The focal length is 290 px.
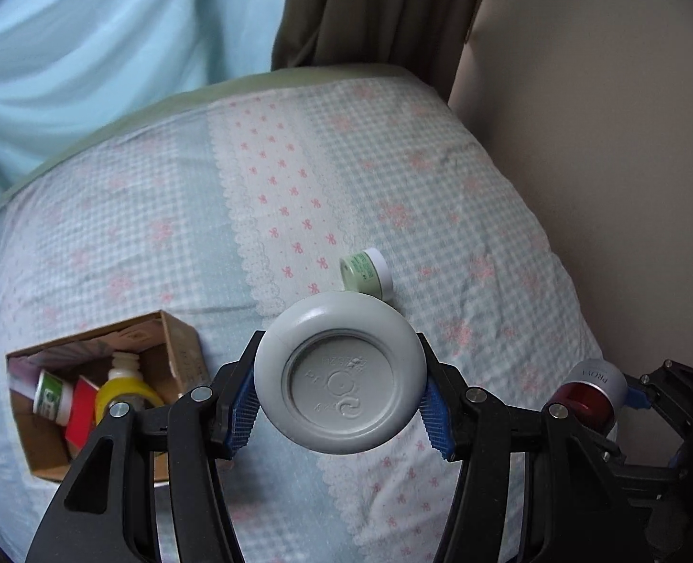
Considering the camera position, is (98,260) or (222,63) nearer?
(98,260)

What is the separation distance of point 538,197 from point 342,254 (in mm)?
508

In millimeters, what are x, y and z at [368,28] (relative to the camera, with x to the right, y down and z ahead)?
(55, -585, 497)

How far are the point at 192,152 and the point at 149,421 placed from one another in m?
0.483

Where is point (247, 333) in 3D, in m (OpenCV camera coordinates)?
(-0.122, 0.066, 0.349)

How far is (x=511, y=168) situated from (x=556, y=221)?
176mm

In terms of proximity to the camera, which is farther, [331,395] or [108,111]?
[108,111]

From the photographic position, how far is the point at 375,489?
11.43 inches

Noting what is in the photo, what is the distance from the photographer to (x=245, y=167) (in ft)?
1.379

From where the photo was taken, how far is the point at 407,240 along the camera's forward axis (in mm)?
422

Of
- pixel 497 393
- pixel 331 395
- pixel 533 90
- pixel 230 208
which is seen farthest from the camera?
pixel 533 90

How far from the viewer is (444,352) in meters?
0.368

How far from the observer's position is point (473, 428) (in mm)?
66

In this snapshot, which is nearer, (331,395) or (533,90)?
(331,395)

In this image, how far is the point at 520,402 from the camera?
1.128ft

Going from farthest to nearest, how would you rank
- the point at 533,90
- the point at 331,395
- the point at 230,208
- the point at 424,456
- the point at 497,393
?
the point at 533,90 > the point at 230,208 > the point at 497,393 > the point at 424,456 > the point at 331,395

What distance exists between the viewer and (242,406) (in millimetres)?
77

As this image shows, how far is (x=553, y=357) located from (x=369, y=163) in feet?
1.434

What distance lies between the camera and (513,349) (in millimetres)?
375

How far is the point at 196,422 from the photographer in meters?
0.062

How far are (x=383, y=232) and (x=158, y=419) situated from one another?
38.5 cm

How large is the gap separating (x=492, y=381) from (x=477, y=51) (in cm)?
73.7

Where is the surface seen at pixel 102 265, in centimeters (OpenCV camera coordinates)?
(-37.2, -1.9, 33.6)
